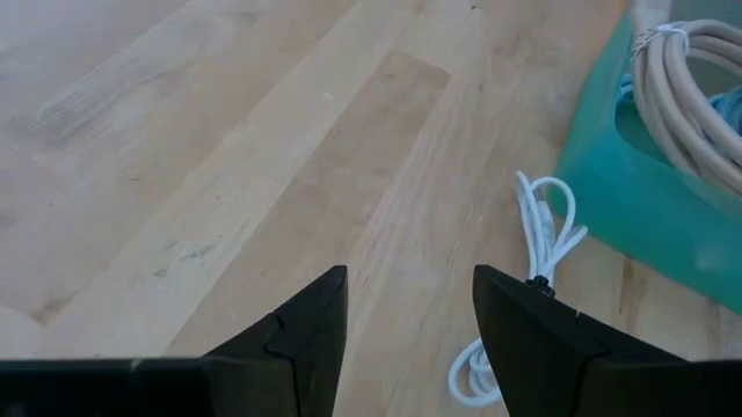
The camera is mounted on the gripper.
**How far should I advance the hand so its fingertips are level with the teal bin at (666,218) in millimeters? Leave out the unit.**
79

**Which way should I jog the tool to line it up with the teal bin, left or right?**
right

